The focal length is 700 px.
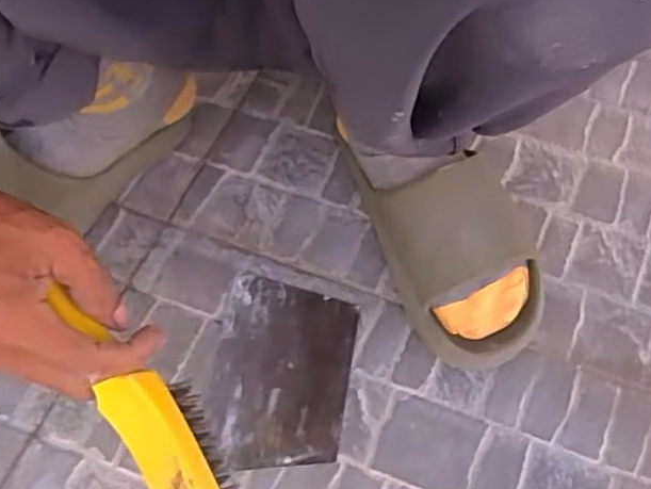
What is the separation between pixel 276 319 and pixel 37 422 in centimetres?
17.7

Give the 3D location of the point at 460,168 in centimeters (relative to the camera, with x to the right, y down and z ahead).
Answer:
(9.6, -5.3, 48.3)

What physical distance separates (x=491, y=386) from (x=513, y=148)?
20.7cm

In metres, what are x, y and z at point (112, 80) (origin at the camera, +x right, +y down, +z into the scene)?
(-0.142, -0.111, 0.504)

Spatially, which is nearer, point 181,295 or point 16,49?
point 16,49

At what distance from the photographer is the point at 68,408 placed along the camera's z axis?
515mm

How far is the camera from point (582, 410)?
468mm

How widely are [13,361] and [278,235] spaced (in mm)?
244

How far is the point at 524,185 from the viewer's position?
1.834 feet

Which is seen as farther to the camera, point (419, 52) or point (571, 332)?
point (571, 332)

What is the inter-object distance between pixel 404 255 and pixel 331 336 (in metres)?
0.083

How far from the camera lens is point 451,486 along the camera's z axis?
0.456 metres

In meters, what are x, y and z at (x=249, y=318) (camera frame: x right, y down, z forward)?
(-0.054, 0.055, 0.531)

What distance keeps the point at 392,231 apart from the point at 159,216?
0.201 m

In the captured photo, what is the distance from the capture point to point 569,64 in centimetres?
18.5

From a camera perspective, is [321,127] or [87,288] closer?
[87,288]

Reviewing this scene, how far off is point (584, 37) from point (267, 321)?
38.5 centimetres

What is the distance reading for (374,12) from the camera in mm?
197

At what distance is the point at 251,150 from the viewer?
0.609 m

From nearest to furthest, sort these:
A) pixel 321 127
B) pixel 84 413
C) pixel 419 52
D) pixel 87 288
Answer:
pixel 419 52 → pixel 87 288 → pixel 84 413 → pixel 321 127

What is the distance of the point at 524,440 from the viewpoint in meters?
0.463

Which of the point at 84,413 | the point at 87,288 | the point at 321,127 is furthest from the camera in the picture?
the point at 321,127

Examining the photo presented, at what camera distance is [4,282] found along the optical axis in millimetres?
350
